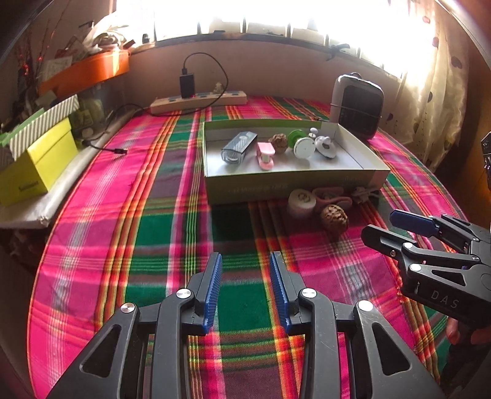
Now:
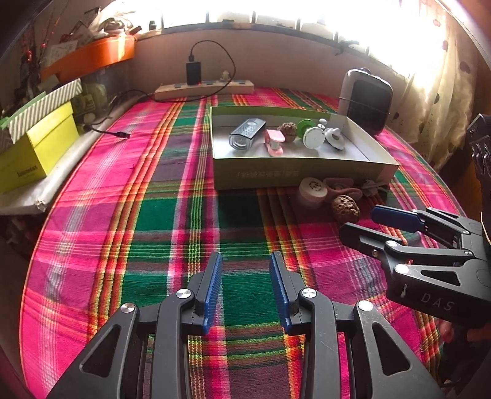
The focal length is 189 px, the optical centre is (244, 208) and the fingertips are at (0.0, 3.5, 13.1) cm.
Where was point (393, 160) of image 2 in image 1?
[384, 166]
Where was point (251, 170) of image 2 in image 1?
[242, 184]
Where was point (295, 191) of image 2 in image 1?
[285, 204]
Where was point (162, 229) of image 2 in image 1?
[161, 243]
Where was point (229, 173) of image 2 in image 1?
[222, 188]
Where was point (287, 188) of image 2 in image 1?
[278, 201]
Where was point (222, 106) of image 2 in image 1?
[215, 121]
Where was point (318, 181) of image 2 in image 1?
[307, 192]
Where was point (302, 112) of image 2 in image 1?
[293, 122]
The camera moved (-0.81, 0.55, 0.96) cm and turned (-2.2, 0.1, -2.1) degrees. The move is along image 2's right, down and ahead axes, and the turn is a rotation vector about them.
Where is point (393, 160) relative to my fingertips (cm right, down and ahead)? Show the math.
Same point in image 1: (384, 166)
Lens distortion: too large to triangulate
Depth by eye ≈ 19.2 cm
Right of the camera ≈ 20.1 cm
Down from the camera ≈ -6.4 cm
Offset = (right, down, depth) - fingertips = (20.1, -6.4, 19.2) - (0.0, 3.5, 13.1) = (20.1, -9.9, 6.1) cm
Between the fingers? no
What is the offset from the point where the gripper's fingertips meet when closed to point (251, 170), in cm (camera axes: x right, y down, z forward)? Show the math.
Same point in image 1: (242, 184)
Lens distortion: small
With the camera's turn undone = (242, 184) rotated by (2.2, -0.1, 2.1) degrees = (243, 177)
Shift in x = 243 - 251 = -8 px, too small to triangulate
Depth by eye ≈ 16.1 cm
Right of the camera = (x - centre x) * depth / focal length = (251 - 244) * 16.1 / 189 = 0.6 cm
Down from the camera = (y - centre y) * depth / focal length = (170 - 208) * 16.1 / 189 = -3.2 cm
Offset = (right, down, depth) - fingertips = (0.6, -3.2, 16.1) - (0.0, 3.5, 13.1) = (0.6, -6.7, 3.0) cm
Between the fingers? no
